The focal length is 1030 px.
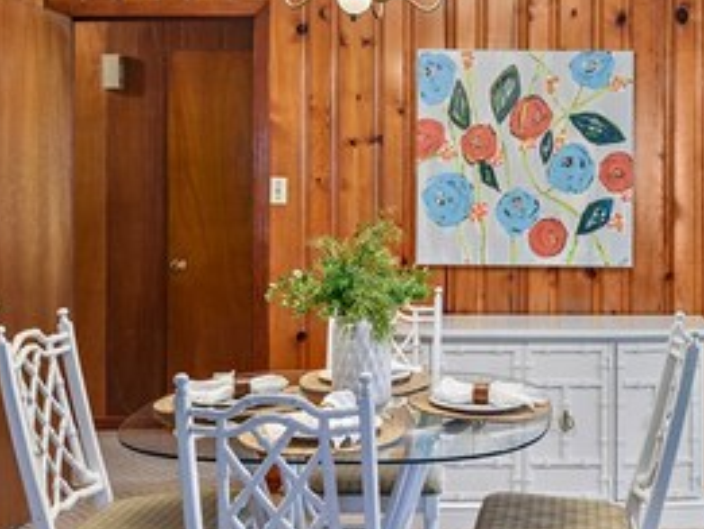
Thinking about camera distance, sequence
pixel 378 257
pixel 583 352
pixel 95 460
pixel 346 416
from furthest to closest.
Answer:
pixel 583 352, pixel 95 460, pixel 378 257, pixel 346 416

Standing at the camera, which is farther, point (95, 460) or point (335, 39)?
point (335, 39)

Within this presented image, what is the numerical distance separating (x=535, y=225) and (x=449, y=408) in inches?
68.7

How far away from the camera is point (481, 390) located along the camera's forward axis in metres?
2.80

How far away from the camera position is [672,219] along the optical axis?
4.19 m

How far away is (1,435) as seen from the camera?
4184 mm

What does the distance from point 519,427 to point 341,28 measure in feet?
7.83

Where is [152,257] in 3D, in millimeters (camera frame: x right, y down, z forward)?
(-1041, -47, 5859)

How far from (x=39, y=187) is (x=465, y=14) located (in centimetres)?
183

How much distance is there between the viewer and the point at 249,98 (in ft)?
18.6

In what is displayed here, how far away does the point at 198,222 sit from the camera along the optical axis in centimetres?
579

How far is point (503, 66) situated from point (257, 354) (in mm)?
1655

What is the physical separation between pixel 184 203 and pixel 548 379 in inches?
103

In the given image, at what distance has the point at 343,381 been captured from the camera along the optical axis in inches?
110

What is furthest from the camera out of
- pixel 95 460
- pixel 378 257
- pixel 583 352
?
pixel 583 352

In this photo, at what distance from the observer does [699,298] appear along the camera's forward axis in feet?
13.7

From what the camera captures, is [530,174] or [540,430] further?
[530,174]

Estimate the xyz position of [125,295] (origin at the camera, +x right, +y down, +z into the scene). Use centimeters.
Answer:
(-118, 15, 590)

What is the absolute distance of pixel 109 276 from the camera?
5.91 meters

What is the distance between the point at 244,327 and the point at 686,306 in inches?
99.3

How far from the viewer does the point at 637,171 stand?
4.19m

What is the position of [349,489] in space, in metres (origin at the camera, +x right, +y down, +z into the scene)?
(0.01, 0.63, 3.01)
